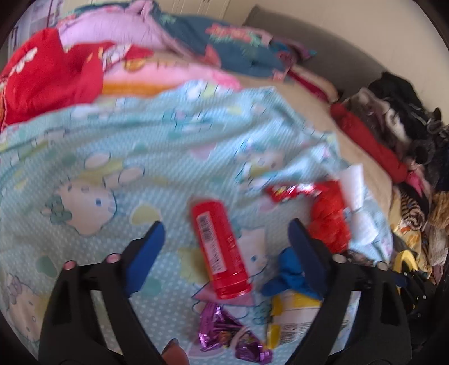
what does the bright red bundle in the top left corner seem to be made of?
fabric
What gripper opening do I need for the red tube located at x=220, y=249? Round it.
approximately 3 centimeters
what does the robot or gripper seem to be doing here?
reaching toward small items to pick up
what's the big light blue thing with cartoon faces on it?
a blanket or bed sheet
